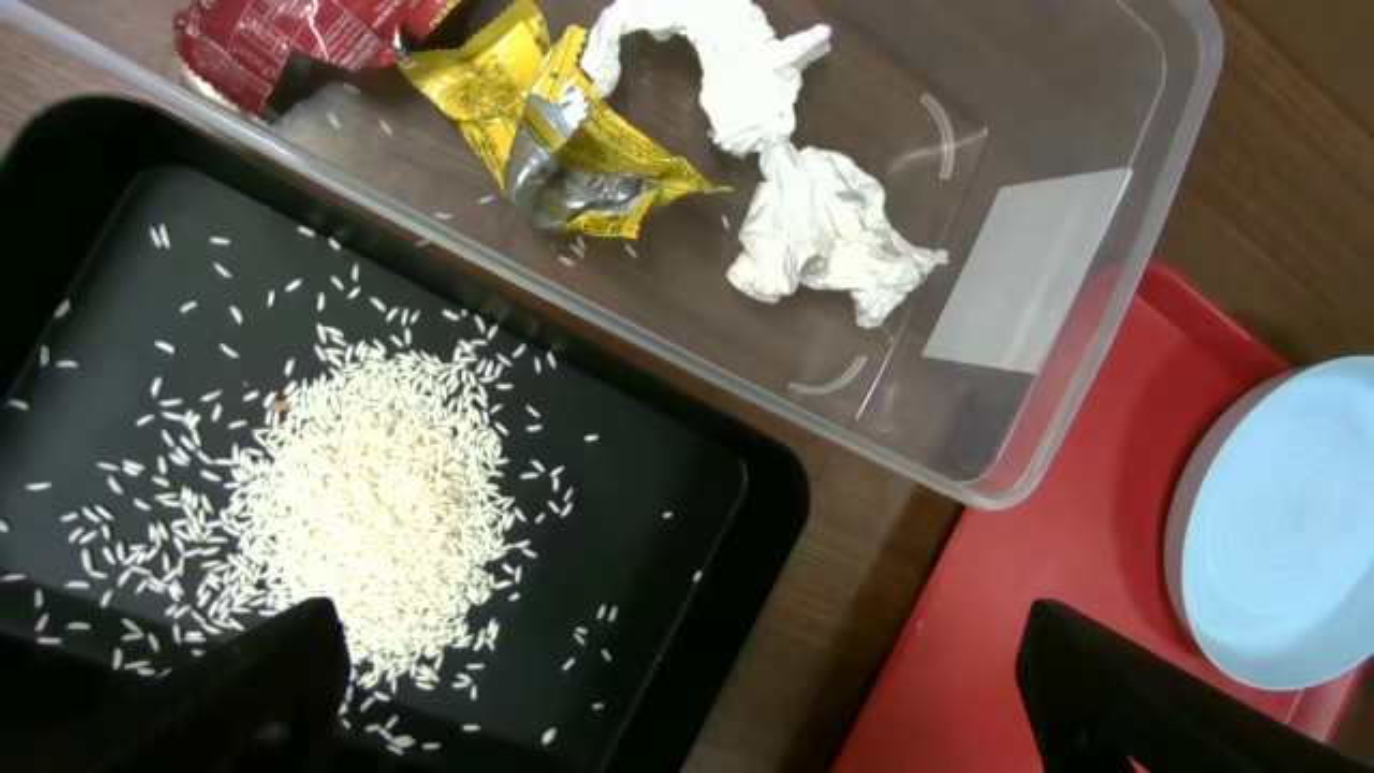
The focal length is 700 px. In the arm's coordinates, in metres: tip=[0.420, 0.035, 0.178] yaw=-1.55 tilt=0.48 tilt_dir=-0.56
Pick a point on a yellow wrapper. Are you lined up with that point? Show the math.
Yellow wrapper: at (585, 172)
Where the gripper would land: (552, 447)
Error right in the picture ≈ 0.009 m
Error up in the picture ≈ 0.101 m
Picture right, in the arm's axes = (cos(yaw), sin(yaw)) = (cos(-1.55), sin(-1.55)) = (0.021, -1.000)
Picture up, in the arm's axes = (-sin(yaw), cos(yaw)) = (1.000, 0.021)
Move = error right × picture right + error up × picture up = 0.009 × (0.021, -1.000) + 0.101 × (1.000, 0.021) = (0.101, -0.007) m
New position = tip + move = (0.420, 0.035) + (0.101, -0.007) = (0.521, 0.028) m
Length of the move = √(0.101² + (-0.007)²) = 0.101 m
Lined up (within 0.02 m)? 0.101 ≥ 0.02, so no
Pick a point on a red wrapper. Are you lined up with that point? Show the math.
Red wrapper: at (241, 35)
Where the gripper would land: (552, 447)
Error right in the picture ≈ -0.097 m
Error up in the picture ≈ 0.133 m
Picture right, in the arm's axes = (cos(yaw), sin(yaw)) = (cos(-1.55), sin(-1.55)) = (0.021, -1.000)
Picture up, in the arm's axes = (-sin(yaw), cos(yaw)) = (1.000, 0.021)
Move = error right × picture right + error up × picture up = -0.097 × (0.021, -1.000) + 0.133 × (1.000, 0.021) = (0.131, 0.100) m
New position = tip + move = (0.420, 0.035) + (0.131, 0.100) = (0.551, 0.135) m
Length of the move = √(0.131² + 0.100²) = 0.165 m
Lined up (within 0.02 m)? 0.165 ≥ 0.02, so no
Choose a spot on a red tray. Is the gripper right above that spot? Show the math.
Red tray: at (1070, 548)
Where the gripper would land: (552, 447)
Error right in the picture ≈ 0.260 m
Error up in the picture ≈ -0.060 m
Picture right, in the arm's axes = (cos(yaw), sin(yaw)) = (cos(-1.55), sin(-1.55)) = (0.021, -1.000)
Picture up, in the arm's axes = (-sin(yaw), cos(yaw)) = (1.000, 0.021)
Move = error right × picture right + error up × picture up = 0.260 × (0.021, -1.000) + (-0.060) × (1.000, 0.021) = (-0.055, -0.261) m
New position = tip + move = (0.420, 0.035) + (-0.055, -0.261) = (0.365, -0.226) m
Length of the move = √((-0.055)² + (-0.261)²) = 0.267 m
Lined up (within 0.02 m)? 0.267 ≥ 0.02, so no
